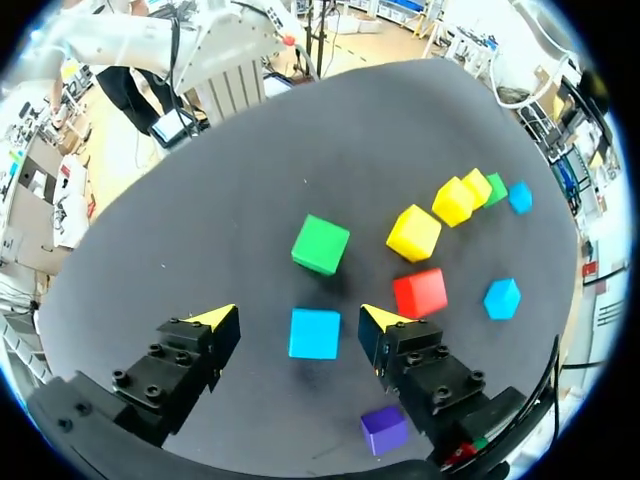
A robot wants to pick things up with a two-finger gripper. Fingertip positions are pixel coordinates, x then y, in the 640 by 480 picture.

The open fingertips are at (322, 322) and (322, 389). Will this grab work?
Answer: No

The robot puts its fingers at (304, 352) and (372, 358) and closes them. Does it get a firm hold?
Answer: No

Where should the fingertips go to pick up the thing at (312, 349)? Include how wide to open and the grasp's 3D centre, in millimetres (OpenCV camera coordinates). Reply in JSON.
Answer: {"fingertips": [[276, 326], [347, 331]], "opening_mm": 51, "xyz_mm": [4, 68, 138]}

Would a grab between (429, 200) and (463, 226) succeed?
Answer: Yes

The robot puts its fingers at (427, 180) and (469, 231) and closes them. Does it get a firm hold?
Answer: Yes

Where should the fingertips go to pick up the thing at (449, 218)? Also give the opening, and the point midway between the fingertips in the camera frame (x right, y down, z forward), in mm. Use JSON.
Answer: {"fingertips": [[430, 188], [467, 222]], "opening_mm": 54, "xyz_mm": [141, -27, 173]}

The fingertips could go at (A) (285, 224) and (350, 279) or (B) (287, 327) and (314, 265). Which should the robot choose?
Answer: A

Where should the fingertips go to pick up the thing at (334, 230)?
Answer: [[285, 236], [350, 265]]

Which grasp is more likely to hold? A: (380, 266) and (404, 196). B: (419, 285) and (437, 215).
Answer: A

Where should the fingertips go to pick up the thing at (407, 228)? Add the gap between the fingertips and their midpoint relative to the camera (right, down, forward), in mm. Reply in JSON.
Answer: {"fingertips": [[383, 274], [416, 200]], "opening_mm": 77, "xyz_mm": [79, 0, 162]}

